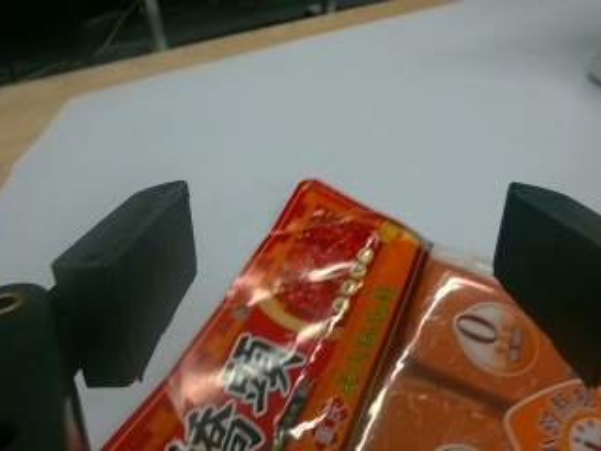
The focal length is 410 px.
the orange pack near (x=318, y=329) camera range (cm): 19.5
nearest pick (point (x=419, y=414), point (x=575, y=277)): point (x=575, y=277)
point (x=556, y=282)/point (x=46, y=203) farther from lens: point (x=46, y=203)
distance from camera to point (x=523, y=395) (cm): 16.4
